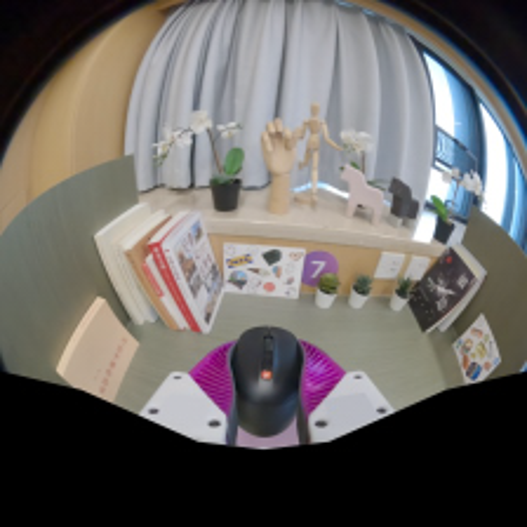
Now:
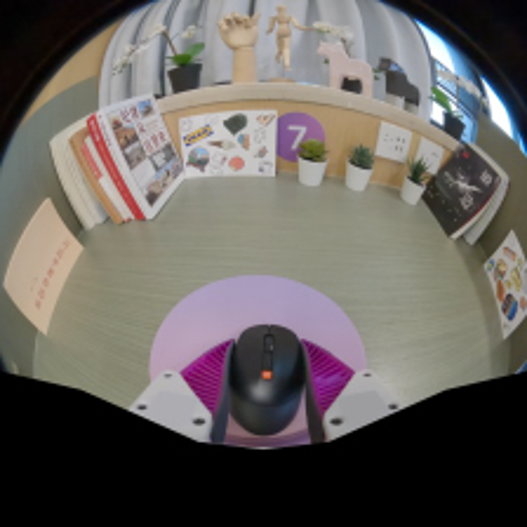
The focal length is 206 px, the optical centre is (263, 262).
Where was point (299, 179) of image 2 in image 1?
[316, 302]
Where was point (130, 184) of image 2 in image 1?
[193, 308]
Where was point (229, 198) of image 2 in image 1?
[267, 321]
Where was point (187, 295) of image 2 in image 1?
hidden
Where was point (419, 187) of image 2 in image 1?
[404, 299]
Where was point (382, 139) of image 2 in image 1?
[381, 266]
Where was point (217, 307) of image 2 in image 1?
hidden
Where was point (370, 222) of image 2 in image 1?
[364, 337]
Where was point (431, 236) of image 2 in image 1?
[408, 337]
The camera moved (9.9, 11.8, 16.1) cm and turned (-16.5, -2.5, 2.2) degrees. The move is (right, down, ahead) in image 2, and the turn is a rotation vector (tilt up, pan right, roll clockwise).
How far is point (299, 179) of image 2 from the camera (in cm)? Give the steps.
Match in image 1: (316, 302)
Lens distortion: too large to triangulate
Depth by eye ~ 40.8 cm
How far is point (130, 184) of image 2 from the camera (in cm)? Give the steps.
Match in image 1: (193, 308)
Lens distortion: too large to triangulate
Depth by eye ~ 28.0 cm
